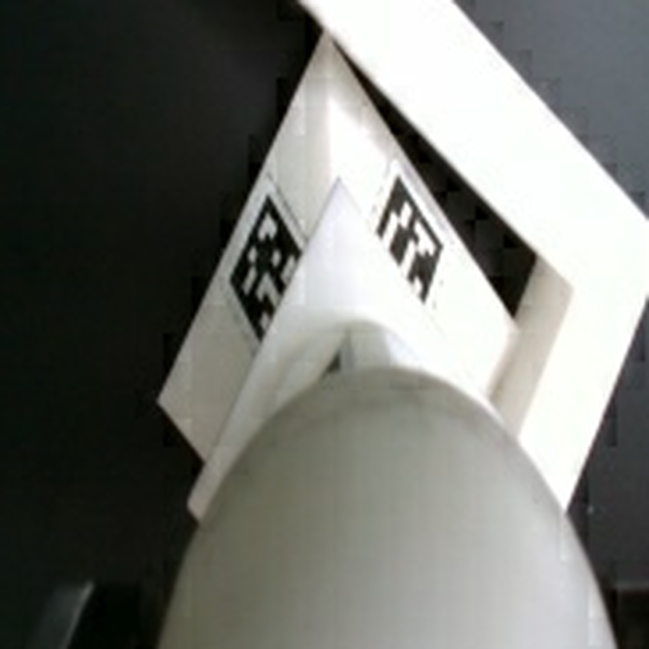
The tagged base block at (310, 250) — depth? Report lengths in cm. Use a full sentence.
From where the picture was taken, the tagged base block at (310, 250) is about 13.1 cm away.
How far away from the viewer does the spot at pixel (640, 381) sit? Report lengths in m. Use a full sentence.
From the lens, the spot at pixel (640, 381) is about 0.201 m away.
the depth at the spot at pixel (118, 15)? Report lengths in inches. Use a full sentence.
The camera is separated from the spot at pixel (118, 15) by 7.2 in.
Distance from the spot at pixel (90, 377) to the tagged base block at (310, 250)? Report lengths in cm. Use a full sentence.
In the real scene, the tagged base block at (310, 250) and the spot at pixel (90, 377) are separated by 10.7 cm, point to point.
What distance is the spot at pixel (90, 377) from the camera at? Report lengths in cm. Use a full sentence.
The spot at pixel (90, 377) is at a depth of 19.9 cm.
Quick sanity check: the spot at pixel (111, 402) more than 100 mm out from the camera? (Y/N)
Y.
